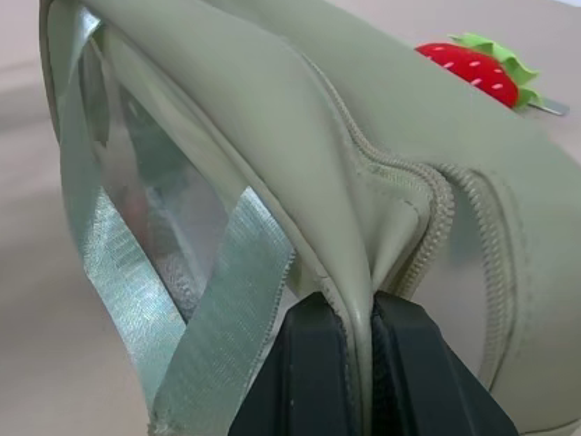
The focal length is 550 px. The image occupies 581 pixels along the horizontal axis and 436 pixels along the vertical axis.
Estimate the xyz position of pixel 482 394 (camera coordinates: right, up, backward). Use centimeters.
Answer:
(2.5, -2.3, -6.9)

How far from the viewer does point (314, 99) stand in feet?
0.38

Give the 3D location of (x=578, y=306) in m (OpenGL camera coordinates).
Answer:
(0.054, -0.017, -0.102)

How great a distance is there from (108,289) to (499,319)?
5.99 inches

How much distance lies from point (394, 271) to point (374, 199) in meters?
0.01

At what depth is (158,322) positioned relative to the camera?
192mm

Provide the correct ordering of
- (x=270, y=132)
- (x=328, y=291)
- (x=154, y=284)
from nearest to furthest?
(x=328, y=291) < (x=270, y=132) < (x=154, y=284)

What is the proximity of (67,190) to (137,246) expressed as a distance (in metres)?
0.04

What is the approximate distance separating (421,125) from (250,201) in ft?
0.14

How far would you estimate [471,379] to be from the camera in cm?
7.1

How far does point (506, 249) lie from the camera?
0.310 feet

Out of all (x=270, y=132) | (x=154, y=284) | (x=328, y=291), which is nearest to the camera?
(x=328, y=291)

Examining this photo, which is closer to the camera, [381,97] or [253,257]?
[253,257]

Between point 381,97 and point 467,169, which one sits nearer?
point 467,169

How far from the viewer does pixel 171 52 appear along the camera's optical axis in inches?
5.50

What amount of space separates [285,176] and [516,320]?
0.05 m

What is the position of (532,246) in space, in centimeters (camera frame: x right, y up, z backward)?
(4.3, -0.5, -9.6)

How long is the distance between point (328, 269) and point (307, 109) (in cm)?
3.9

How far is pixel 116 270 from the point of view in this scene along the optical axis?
20.4cm

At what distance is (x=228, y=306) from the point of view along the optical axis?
11.1 centimetres

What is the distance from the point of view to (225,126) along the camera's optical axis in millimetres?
116

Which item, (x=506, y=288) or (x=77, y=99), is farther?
(x=77, y=99)

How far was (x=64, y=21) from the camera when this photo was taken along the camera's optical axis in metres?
0.20
